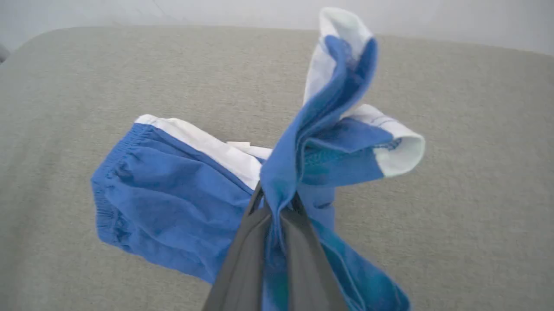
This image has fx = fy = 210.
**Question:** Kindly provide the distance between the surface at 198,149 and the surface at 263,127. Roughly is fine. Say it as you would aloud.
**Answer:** three inches

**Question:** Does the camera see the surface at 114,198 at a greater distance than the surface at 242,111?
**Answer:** no

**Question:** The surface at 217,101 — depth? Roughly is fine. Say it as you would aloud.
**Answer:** ten inches

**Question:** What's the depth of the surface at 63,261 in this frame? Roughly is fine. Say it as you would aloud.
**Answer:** eight inches

